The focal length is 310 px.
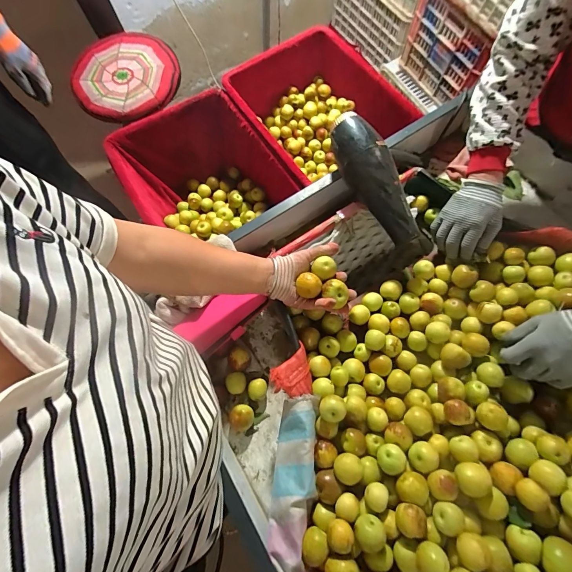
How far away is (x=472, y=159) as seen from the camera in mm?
558

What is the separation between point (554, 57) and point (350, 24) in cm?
115.7

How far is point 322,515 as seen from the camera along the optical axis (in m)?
0.421

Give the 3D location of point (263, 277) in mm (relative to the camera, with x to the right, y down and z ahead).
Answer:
(-35, -13, 498)

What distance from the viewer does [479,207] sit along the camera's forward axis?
0.522 m

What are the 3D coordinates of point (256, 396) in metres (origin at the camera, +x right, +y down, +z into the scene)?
(-0.049, 0.187, 0.529)

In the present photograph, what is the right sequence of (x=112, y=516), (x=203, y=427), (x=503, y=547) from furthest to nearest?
(x=503, y=547), (x=203, y=427), (x=112, y=516)

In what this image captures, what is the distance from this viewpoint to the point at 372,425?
472 millimetres

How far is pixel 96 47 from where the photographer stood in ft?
3.257

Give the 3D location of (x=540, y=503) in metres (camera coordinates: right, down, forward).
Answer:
(0.303, 0.259, 0.375)

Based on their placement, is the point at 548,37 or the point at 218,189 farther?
the point at 218,189

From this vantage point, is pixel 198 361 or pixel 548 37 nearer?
pixel 198 361

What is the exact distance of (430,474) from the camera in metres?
0.413

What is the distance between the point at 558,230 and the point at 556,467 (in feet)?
1.208

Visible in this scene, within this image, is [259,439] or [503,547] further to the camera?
[259,439]

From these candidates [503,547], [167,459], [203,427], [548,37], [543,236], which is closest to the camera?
[167,459]

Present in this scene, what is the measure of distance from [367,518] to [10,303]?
446 mm

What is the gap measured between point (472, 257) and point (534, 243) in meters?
0.115

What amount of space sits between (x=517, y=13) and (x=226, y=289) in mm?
612

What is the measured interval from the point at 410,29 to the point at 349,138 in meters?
0.915

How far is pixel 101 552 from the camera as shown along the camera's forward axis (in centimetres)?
17.3

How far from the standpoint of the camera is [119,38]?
1.018 meters

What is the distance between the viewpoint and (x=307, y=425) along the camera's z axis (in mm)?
445
